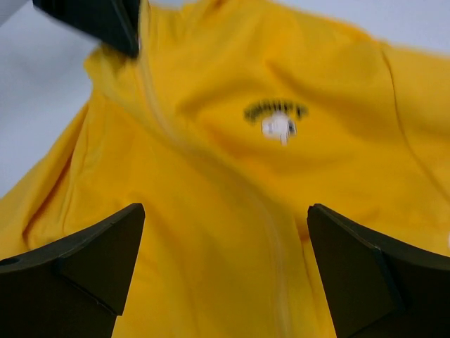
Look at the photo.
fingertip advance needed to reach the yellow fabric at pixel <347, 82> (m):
0.161
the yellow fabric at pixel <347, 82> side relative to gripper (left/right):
right
